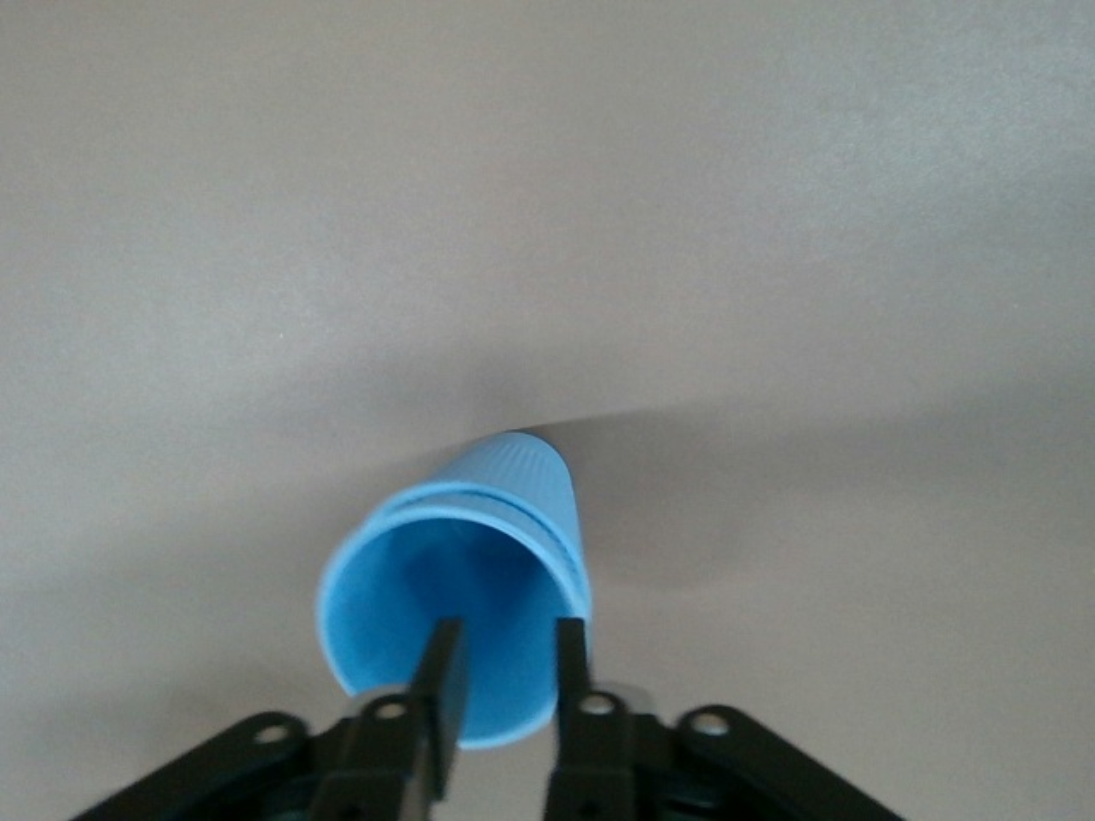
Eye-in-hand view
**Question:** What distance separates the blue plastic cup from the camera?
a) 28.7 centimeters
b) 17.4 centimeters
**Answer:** a

